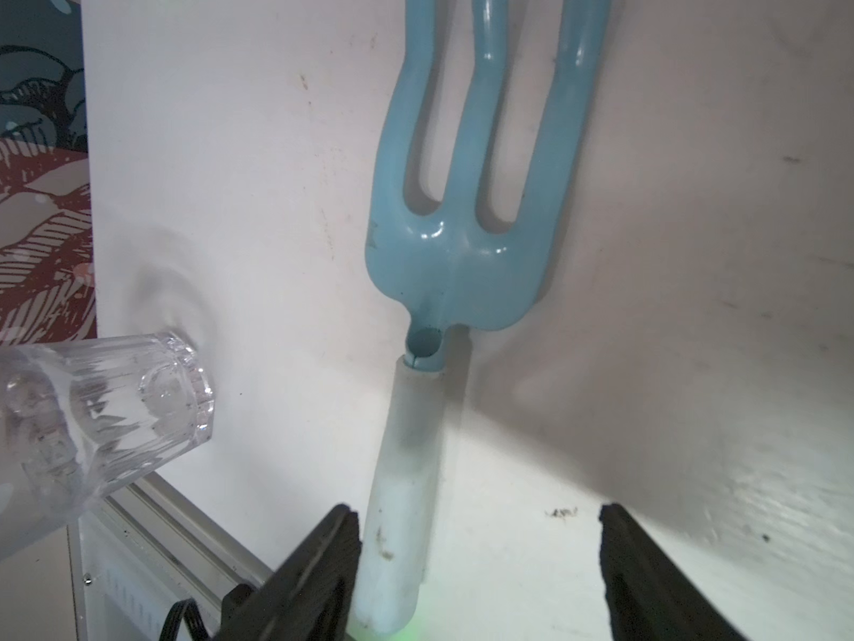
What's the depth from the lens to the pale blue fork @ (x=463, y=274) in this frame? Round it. 11 centimeters.
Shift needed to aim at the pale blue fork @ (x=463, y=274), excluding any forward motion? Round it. 0 centimeters left, 5 centimeters up.
